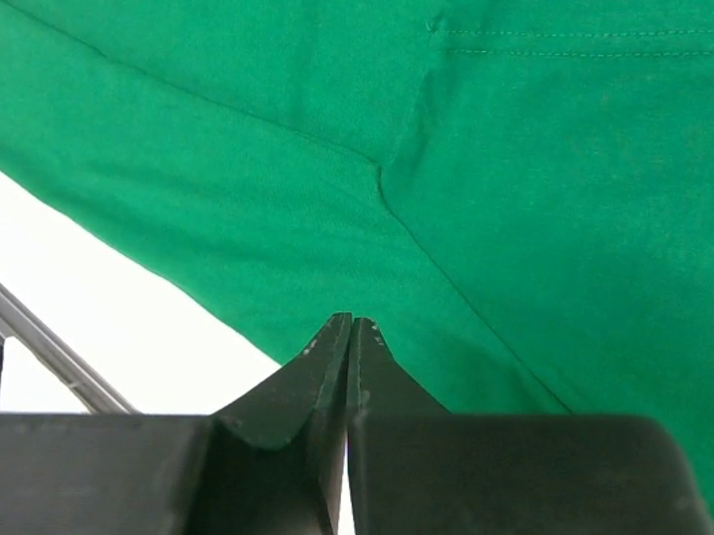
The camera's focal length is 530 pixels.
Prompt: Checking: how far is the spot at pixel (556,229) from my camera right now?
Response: approx. 18.0 cm

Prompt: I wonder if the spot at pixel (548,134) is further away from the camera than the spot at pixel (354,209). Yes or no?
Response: no

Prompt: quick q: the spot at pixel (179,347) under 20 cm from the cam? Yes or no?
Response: no

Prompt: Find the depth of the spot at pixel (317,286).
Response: approx. 24.2 cm

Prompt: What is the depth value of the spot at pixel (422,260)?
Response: approx. 21.0 cm

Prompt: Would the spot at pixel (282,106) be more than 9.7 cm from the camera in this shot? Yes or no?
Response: yes

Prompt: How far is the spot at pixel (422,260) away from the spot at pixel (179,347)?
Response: approx. 16.7 cm

